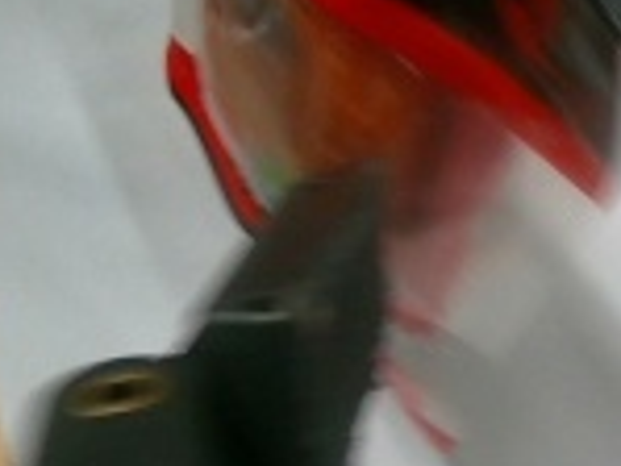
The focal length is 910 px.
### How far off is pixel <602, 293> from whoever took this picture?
Seen from the camera, pixel <602, 293> lies at a depth of 0.287 m.

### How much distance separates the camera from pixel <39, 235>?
Pixel <39, 235> is at a depth of 0.319 m.

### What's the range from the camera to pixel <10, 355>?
Pixel <10, 355> sits 0.289 m from the camera.

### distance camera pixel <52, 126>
Along the camera's viewing axis, pixel <52, 126> is 0.355 m out.

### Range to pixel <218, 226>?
The camera depth at pixel <218, 226> is 0.317 m.

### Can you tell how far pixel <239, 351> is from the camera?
The distance from the camera to pixel <239, 351> is 0.073 m.

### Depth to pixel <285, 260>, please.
From the viewpoint of this photo, pixel <285, 260> is 0.081 m away.

